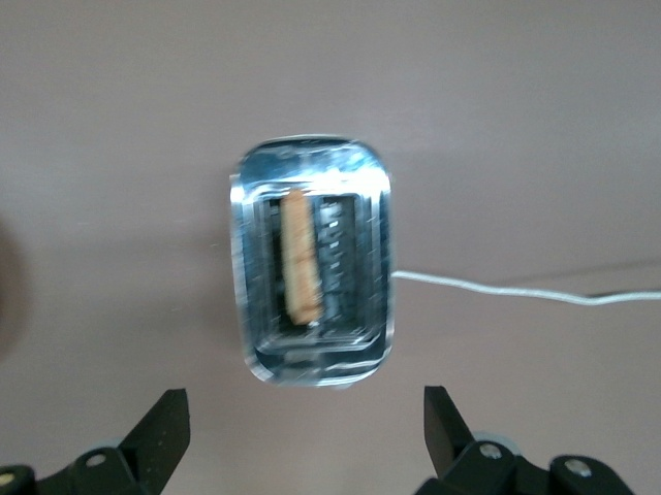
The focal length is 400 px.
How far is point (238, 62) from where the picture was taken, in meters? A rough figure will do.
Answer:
About 0.53 meters
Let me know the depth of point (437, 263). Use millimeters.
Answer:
About 579 millimeters
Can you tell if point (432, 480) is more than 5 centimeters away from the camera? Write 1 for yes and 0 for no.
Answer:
1
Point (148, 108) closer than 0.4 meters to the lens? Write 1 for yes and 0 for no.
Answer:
0
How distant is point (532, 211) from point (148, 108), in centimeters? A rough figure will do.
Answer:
About 55 centimeters
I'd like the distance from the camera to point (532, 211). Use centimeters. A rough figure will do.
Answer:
About 57 centimeters
